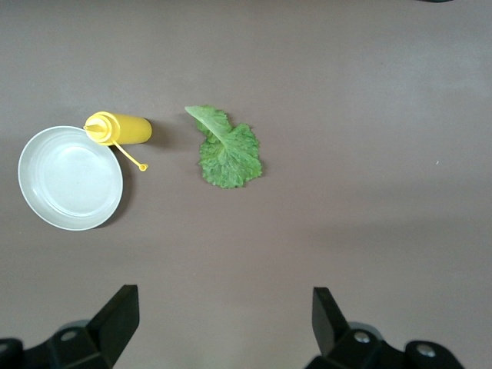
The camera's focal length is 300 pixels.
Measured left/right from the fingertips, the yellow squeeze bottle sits 18cm to the left.
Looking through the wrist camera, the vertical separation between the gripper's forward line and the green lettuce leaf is 6cm up.
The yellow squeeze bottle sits 41cm from the camera.
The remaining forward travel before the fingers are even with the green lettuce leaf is 39cm.
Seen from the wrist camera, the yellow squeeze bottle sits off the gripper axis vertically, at 11cm up.
